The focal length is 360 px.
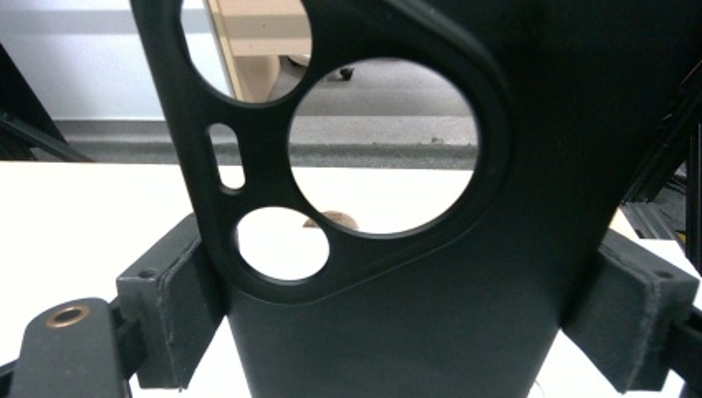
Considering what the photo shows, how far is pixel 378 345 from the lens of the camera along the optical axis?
3.23 inches

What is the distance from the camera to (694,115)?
34.77 inches

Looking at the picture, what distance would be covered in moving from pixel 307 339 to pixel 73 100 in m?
1.75

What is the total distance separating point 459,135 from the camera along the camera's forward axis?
143.3 centimetres

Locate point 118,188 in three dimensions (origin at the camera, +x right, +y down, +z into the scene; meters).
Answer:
(-0.230, -0.012, 0.355)

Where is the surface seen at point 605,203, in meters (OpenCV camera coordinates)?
(0.046, 0.001, 0.063)

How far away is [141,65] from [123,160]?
1.224ft

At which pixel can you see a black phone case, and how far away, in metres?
(398,249), 0.070 metres

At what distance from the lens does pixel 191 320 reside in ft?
0.24

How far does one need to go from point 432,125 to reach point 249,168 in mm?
1505

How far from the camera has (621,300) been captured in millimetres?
66

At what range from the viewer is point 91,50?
4.117ft

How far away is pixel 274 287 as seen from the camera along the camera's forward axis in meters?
0.07

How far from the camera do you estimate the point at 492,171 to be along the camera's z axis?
0.201 feet

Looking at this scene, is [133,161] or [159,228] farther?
[133,161]

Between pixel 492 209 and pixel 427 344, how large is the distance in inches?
1.43

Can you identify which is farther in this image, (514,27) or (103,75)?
(103,75)

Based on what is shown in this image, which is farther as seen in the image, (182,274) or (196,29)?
(196,29)
